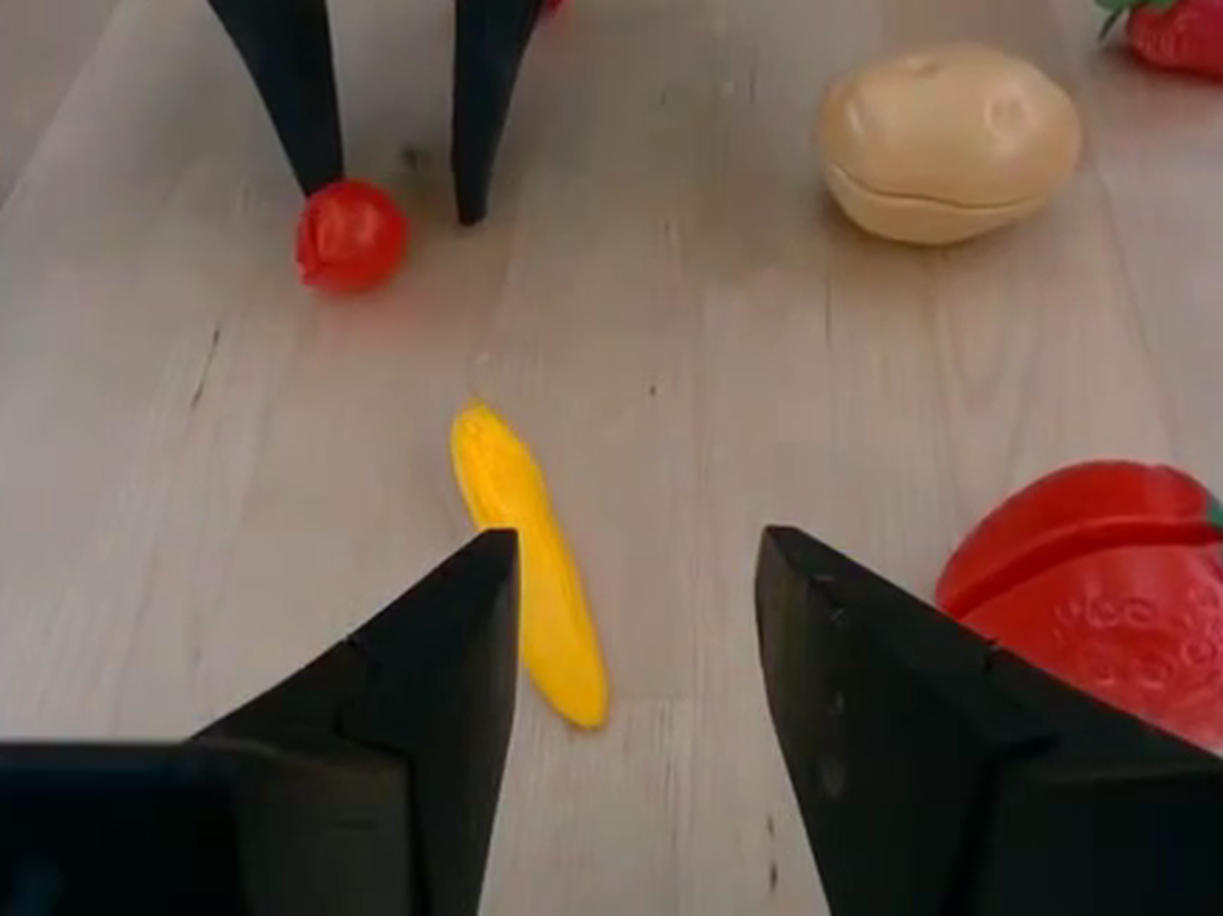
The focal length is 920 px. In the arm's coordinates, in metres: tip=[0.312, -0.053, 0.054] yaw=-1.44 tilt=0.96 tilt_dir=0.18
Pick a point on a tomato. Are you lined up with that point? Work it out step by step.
Tomato: pixel (356, 224)
Spot straight below the gripper: (641, 717)
Error right in the picture ≈ -0.058 m
Error up in the picture ≈ 0.102 m
Picture right, in the arm's axes = (cos(yaw), sin(yaw)) = (cos(-1.44), sin(-1.44)) = (0.130, -0.991)
Picture up, in the arm's axes = (-sin(yaw), cos(yaw)) = (0.991, 0.130)
Move = error right × picture right + error up × picture up = -0.058 × (0.130, -0.991) + 0.102 × (0.991, 0.130) = (0.094, 0.071) m
Goal = tip + move = (0.312, -0.053) + (0.094, 0.071) = (0.406, 0.018) m
Length of the move = √(0.094² + 0.071²) = 0.118 m
Lined up (within 0.02 m)? 0.118 ≥ 0.02, so no
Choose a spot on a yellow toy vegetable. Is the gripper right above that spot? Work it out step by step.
Yellow toy vegetable: pixel (491, 460)
Spot straight below the gripper: (641, 717)
Error right in the picture ≈ -0.026 m
Error up in the picture ≈ 0.047 m
Picture right, in the arm's axes = (cos(yaw), sin(yaw)) = (cos(-1.44), sin(-1.44)) = (0.130, -0.991)
Picture up, in the arm's axes = (-sin(yaw), cos(yaw)) = (0.991, 0.130)
Move = error right × picture right + error up × picture up = -0.026 × (0.130, -0.991) + 0.047 × (0.991, 0.130) = (0.043, 0.032) m
Goal = tip + move = (0.312, -0.053) + (0.043, 0.032) = (0.355, -0.021) m
Length of the move = √(0.043² + 0.032²) = 0.054 m
Lined up (within 0.02 m)? 0.054 ≥ 0.02, so no
